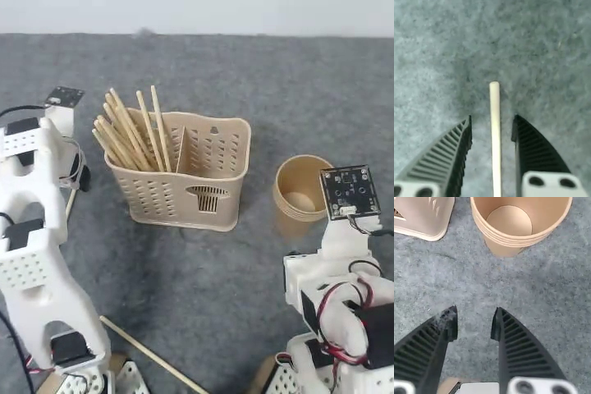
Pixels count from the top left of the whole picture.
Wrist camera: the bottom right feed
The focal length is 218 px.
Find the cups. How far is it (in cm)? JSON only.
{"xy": [521, 206], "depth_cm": 25.4}
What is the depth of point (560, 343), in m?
0.243
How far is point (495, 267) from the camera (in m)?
0.260
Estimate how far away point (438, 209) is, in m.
0.235
